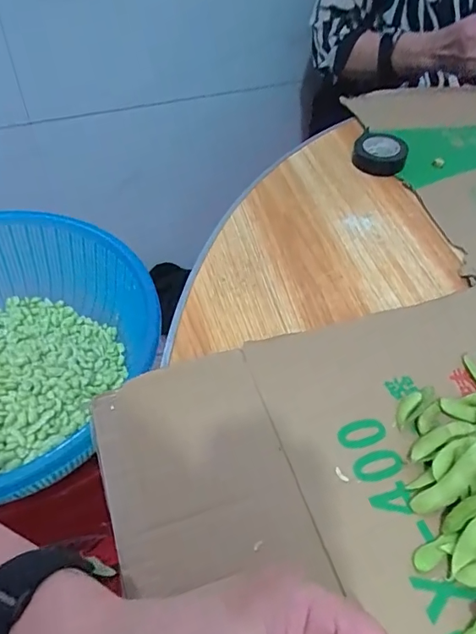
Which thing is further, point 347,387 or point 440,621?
point 347,387

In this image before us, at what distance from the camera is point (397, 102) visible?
668 mm

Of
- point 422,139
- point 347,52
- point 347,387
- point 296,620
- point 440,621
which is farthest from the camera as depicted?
point 347,52

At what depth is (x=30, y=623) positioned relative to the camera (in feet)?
0.677

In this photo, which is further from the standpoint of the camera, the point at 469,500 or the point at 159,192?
the point at 159,192

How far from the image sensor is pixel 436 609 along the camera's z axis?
0.265 metres

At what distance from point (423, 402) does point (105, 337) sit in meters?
0.475

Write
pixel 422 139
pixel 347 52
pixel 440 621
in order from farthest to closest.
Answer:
pixel 347 52, pixel 422 139, pixel 440 621

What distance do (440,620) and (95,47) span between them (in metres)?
0.801

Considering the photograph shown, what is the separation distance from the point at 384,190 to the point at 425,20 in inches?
19.96

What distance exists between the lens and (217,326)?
39.6cm

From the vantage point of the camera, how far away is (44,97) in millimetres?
819

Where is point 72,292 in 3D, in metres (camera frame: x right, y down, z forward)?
(-0.249, -0.036, 0.717)

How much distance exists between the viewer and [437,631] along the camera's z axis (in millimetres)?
259

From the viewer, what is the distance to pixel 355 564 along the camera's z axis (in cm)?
28.1

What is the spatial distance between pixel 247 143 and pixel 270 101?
138mm

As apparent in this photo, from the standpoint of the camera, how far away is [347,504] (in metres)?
0.303

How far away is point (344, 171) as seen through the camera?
1.817 ft

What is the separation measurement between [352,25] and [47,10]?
524mm

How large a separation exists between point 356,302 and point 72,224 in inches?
16.58

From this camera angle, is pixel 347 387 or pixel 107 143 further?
pixel 107 143

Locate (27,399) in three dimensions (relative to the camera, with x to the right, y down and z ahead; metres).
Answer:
(-0.251, 0.098, 0.569)

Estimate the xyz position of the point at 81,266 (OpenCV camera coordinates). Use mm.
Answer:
(-225, -72, 686)
